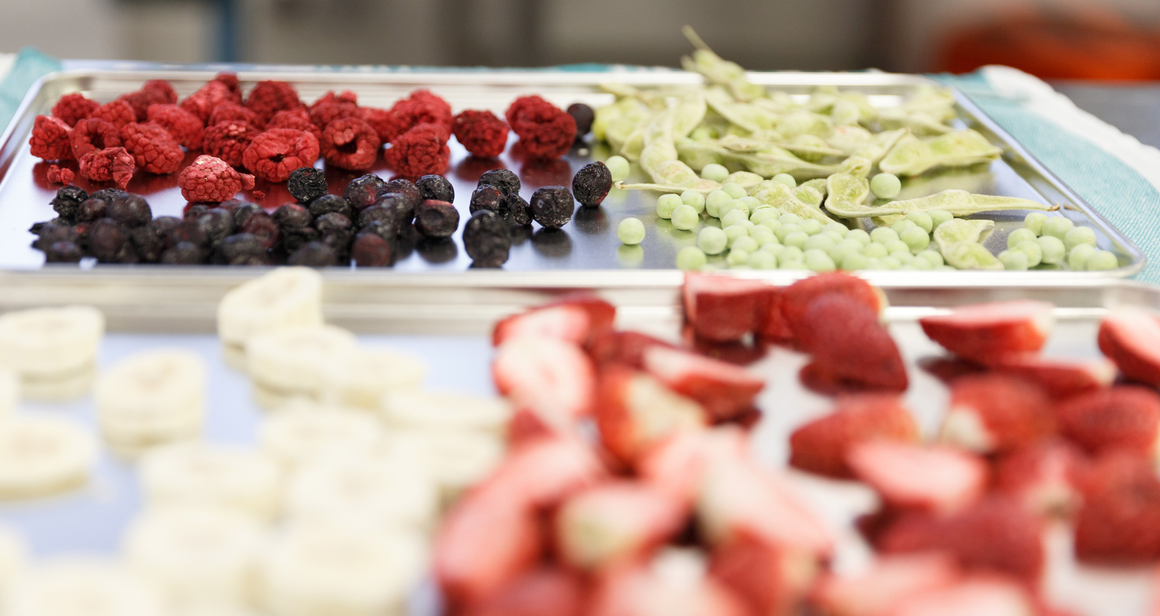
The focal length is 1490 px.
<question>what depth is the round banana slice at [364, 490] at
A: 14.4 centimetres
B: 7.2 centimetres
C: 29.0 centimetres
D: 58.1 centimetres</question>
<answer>C</answer>
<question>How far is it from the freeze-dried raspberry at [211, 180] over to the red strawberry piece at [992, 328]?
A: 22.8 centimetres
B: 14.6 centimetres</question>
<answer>A</answer>
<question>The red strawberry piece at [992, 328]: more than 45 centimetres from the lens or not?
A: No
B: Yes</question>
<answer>A</answer>
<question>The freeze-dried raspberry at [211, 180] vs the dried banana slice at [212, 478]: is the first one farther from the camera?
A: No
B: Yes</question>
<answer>B</answer>
